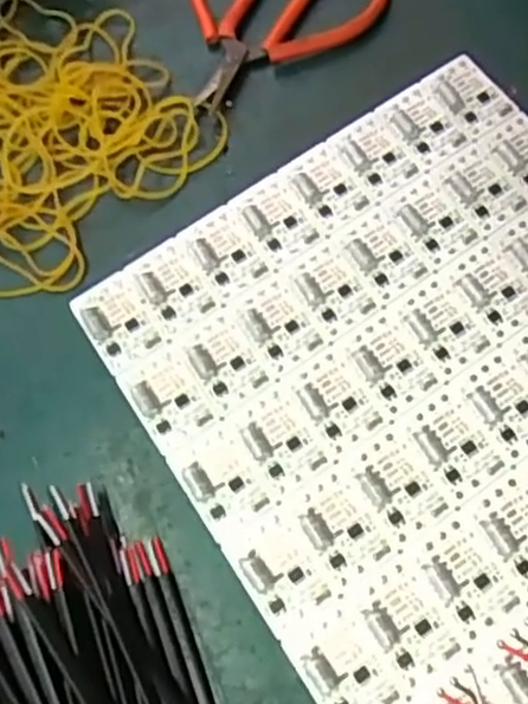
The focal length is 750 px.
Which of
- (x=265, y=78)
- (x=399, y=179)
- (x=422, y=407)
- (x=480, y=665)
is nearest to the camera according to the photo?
(x=480, y=665)

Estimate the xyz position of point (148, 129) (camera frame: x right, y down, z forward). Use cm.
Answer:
(-4.6, -9.5, 33.6)

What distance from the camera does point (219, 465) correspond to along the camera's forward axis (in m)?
0.28

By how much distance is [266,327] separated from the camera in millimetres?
294

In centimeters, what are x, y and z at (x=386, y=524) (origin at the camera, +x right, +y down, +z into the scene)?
(4.5, 6.2, 26.2)

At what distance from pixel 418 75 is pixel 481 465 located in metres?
0.17

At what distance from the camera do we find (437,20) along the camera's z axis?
335 mm

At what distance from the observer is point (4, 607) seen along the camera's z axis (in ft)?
0.86

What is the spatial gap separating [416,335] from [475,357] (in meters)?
0.02

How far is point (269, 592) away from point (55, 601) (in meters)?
0.07

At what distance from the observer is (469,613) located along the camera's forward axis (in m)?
0.24

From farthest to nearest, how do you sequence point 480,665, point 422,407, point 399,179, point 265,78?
point 265,78, point 399,179, point 422,407, point 480,665

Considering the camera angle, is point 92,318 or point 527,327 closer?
point 527,327

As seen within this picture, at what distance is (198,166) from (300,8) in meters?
0.09

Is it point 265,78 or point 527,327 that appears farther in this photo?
point 265,78

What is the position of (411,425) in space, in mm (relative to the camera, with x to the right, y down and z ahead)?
(56, 28, 273)

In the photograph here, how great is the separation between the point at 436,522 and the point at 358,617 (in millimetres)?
42

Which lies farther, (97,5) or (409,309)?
(97,5)

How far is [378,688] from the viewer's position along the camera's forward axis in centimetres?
24.2

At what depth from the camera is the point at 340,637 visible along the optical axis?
25.1 centimetres

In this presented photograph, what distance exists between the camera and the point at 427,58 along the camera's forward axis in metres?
0.33

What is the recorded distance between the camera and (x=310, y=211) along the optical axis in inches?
12.38

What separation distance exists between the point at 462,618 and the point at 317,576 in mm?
52
